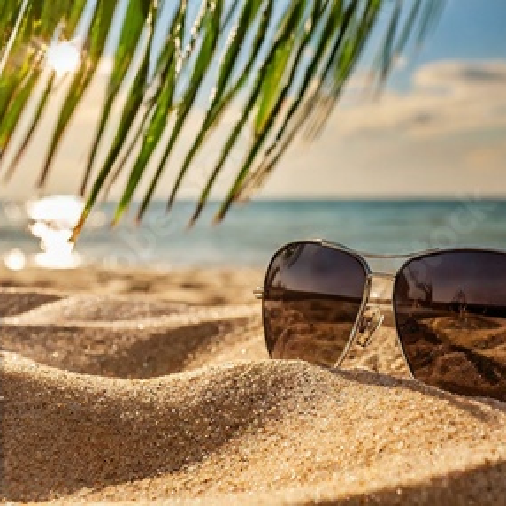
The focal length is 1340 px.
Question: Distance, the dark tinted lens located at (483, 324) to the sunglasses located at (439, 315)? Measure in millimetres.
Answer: 22 mm

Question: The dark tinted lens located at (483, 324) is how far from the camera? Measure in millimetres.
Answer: 497 mm

